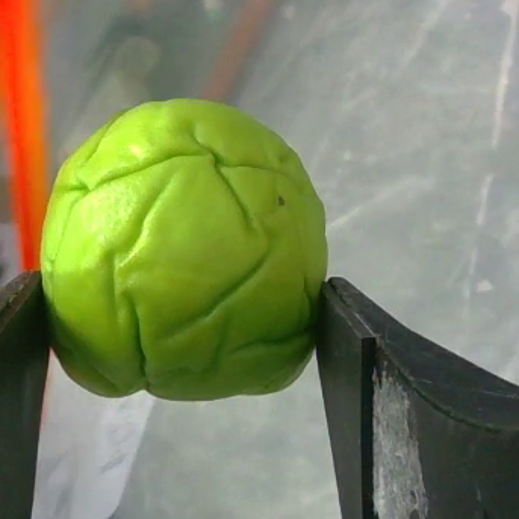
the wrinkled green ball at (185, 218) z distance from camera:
12.3cm
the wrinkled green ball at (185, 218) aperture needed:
5.7cm
